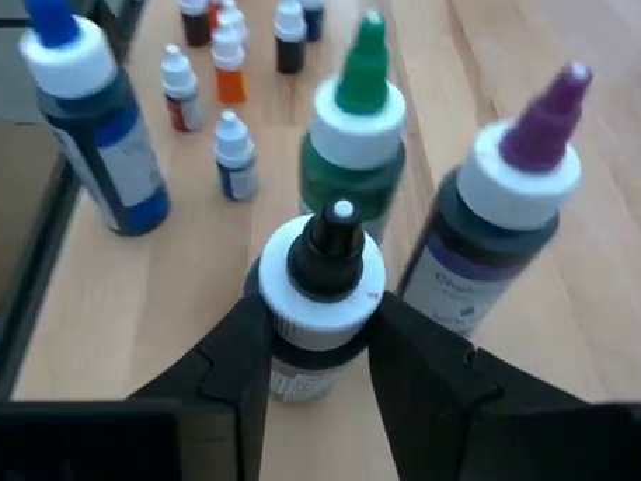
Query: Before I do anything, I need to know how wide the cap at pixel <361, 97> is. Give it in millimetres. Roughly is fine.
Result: 11
